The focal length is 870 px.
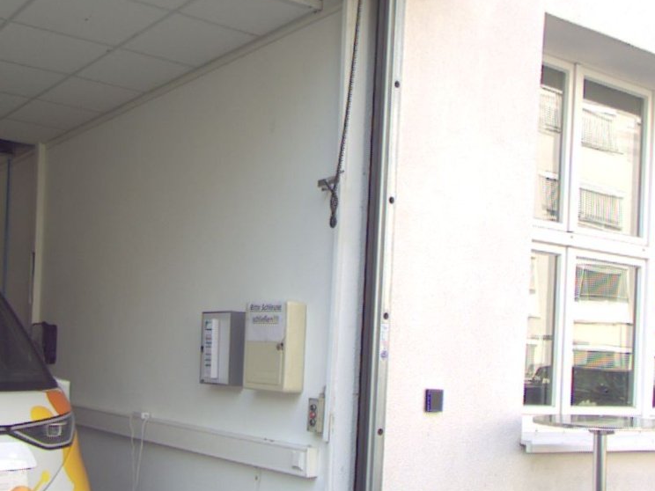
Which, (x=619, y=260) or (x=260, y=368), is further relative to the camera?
(x=619, y=260)

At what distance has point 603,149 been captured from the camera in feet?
23.2

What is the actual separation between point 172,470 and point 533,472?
6.55ft

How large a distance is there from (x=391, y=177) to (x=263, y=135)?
2.68 ft

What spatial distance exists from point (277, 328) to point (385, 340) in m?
0.50

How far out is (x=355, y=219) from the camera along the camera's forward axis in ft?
13.3

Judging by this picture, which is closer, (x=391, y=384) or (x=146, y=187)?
(x=391, y=384)

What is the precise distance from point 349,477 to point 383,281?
86 centimetres

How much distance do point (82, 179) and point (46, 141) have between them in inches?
33.6

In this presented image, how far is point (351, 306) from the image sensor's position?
4.04 meters

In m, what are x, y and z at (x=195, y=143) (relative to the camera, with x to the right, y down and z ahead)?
(-0.77, -0.56, 5.02)

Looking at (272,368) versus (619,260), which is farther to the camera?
(619,260)

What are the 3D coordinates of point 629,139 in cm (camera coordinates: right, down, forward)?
(187, -62, 599)

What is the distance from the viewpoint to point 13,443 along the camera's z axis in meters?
3.90

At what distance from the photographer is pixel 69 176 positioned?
6472mm

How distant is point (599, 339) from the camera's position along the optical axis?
35.7ft

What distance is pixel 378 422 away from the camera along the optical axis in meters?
3.93

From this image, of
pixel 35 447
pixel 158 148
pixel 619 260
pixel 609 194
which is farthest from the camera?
pixel 609 194

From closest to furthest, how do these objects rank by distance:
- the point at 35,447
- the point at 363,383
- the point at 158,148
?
the point at 363,383 < the point at 35,447 < the point at 158,148

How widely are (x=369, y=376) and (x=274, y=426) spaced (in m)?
0.64

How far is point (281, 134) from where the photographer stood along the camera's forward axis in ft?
14.6

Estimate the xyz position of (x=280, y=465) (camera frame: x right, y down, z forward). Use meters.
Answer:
(-0.23, 1.00, 4.05)

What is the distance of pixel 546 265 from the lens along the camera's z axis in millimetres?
5335
